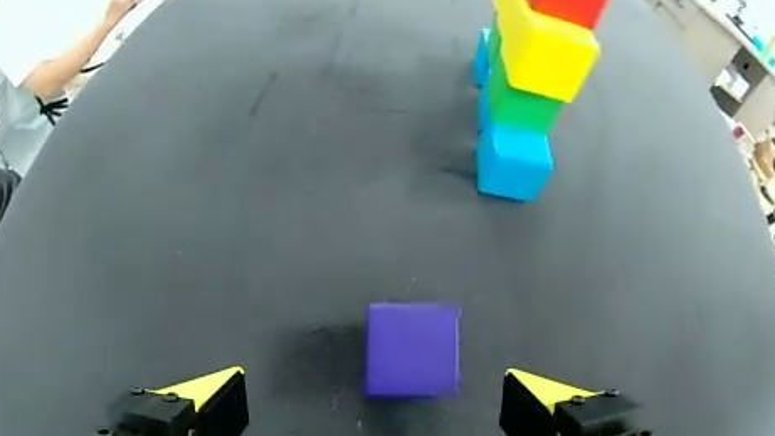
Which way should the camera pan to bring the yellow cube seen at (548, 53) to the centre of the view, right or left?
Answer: right
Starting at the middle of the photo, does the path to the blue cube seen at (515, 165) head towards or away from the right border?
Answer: towards
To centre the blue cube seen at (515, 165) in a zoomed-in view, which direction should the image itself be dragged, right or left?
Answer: left
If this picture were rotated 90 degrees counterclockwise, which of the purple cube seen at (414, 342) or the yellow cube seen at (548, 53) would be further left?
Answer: the yellow cube
